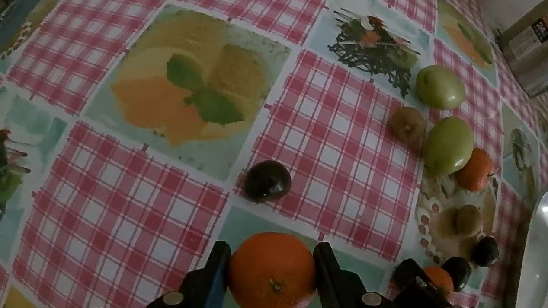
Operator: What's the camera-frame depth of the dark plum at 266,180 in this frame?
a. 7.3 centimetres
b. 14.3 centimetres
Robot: b. 14.3 centimetres
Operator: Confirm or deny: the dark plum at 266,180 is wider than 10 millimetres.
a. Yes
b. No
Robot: a. Yes
